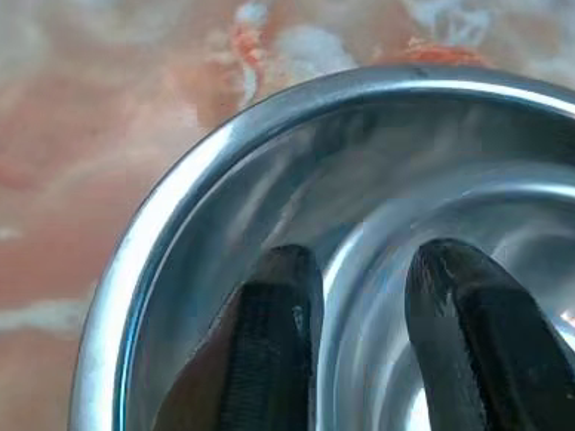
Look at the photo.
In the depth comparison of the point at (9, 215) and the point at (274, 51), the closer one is the point at (9, 215).
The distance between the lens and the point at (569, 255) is 15 cm.
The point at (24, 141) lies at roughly 19 cm from the camera.
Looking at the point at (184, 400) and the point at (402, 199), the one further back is the point at (402, 199).
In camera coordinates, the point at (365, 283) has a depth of 14 cm.
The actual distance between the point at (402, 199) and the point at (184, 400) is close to 10 cm.
